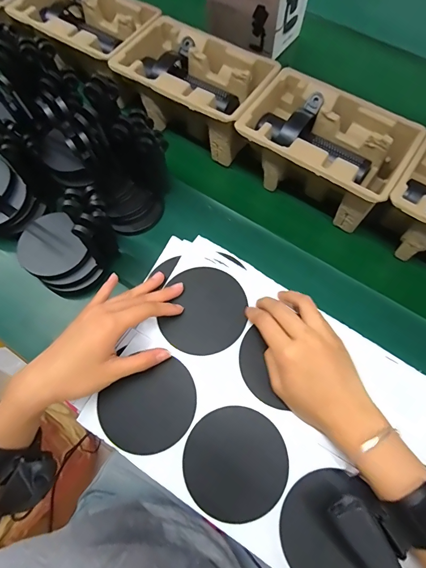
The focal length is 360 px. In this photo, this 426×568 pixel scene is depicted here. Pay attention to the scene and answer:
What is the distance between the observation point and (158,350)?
0.349m

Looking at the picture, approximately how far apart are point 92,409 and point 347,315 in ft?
1.328

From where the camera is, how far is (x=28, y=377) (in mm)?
312

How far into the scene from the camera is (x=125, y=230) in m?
0.533

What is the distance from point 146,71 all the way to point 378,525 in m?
0.625

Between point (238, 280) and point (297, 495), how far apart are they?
208mm

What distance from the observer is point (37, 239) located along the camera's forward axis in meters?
0.487

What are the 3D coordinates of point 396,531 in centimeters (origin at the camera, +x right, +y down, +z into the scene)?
(14.2, 19.1, 27.5)

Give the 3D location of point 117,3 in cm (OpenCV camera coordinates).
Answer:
(-16.2, -47.7, 60.8)

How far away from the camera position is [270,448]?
1.101ft

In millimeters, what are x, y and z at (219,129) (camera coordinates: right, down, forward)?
(10, -228, 527)

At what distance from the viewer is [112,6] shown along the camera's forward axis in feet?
2.000

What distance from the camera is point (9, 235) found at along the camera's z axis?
20.92 inches

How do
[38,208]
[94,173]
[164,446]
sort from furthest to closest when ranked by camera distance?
[38,208], [94,173], [164,446]

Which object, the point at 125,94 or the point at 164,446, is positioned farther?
the point at 125,94

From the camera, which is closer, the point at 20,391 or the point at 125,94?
the point at 20,391

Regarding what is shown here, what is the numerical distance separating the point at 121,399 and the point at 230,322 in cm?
13.3

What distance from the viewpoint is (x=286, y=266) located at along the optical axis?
57.3 centimetres

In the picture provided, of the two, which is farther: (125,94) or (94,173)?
(125,94)

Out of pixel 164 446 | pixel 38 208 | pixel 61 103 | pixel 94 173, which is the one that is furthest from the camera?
pixel 38 208

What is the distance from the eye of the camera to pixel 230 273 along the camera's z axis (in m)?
0.390

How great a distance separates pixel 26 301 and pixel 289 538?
0.475 m

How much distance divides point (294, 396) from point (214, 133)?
1.330 feet
